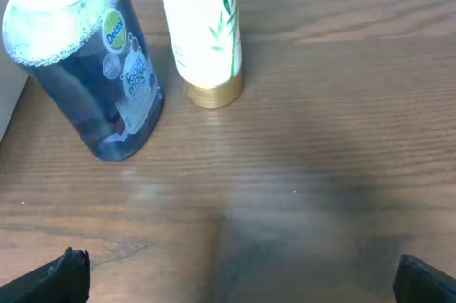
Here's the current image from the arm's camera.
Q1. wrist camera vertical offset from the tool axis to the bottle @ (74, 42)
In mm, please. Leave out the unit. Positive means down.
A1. -63

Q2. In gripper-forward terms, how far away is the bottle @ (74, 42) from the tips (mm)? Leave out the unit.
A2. 90

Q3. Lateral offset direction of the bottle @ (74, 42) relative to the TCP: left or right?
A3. left

